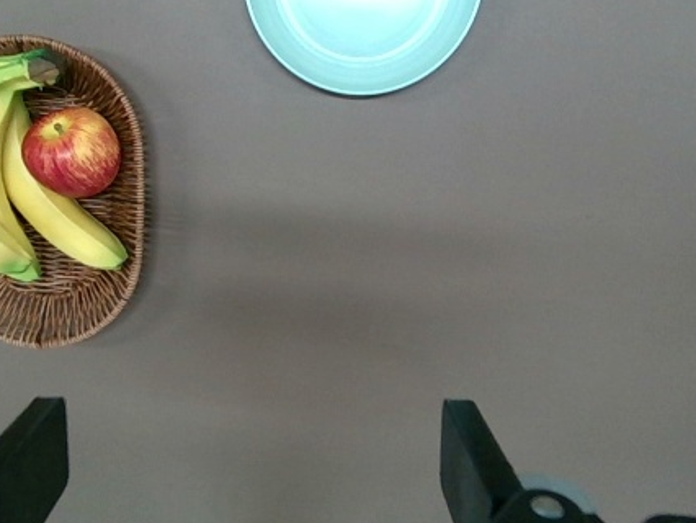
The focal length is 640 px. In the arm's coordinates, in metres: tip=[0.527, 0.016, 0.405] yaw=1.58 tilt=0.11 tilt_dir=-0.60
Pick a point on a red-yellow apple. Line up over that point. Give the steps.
Red-yellow apple: pixel (71, 146)
Where the gripper would land: (314, 160)
Offset right in the image ≈ -0.193 m
Offset up in the image ≈ 0.025 m
Image right, in the arm's axes = (cos(yaw), sin(yaw)) = (cos(1.58), sin(1.58)) = (-0.009, 1.000)
Image up, in the arm's axes = (-sin(yaw), cos(yaw)) = (-1.000, -0.009)
Move = offset right * image right + offset up * image up = -0.193 * (-0.009, 1.000) + 0.025 * (-1.000, -0.009) = (-0.023, -0.193) m
New position = tip + move = (0.527, 0.016) + (-0.023, -0.193) = (0.504, -0.177) m
Distance to move = sqrt((-0.023)^2 + (-0.193)^2) = 0.194 m
Lined up before moving (within 0.02 m)? 0.194 >= 0.02, so no
